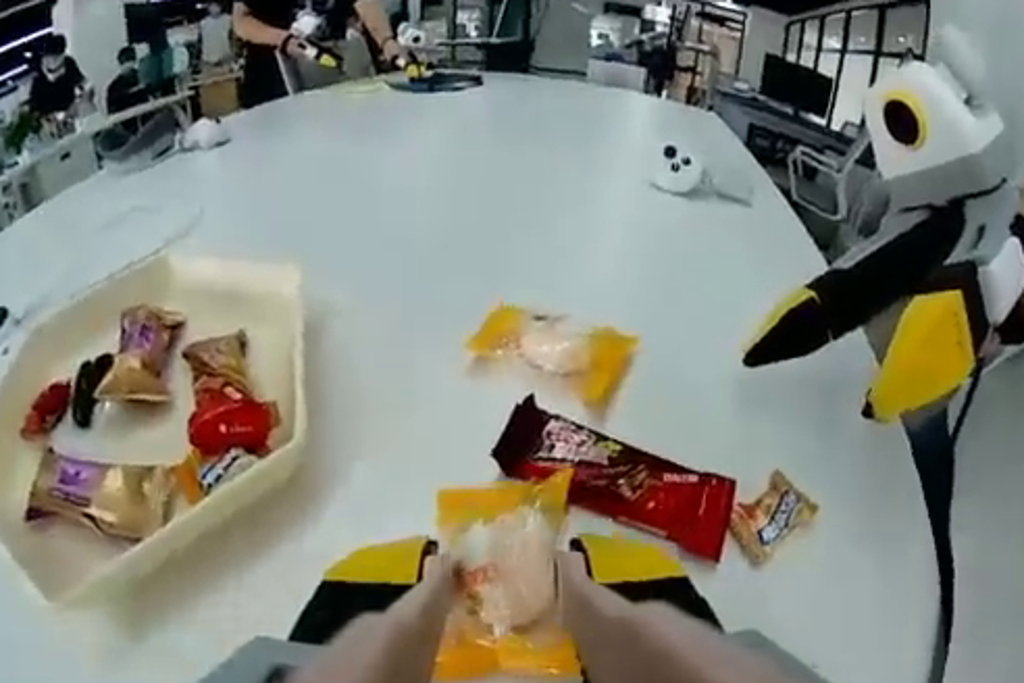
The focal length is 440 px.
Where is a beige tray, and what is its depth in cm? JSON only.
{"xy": [198, 288], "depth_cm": 22.0}
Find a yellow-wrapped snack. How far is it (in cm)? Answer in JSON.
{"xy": [587, 355], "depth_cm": 19.1}
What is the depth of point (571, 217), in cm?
35.1
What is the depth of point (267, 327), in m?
0.207
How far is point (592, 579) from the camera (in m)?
0.083
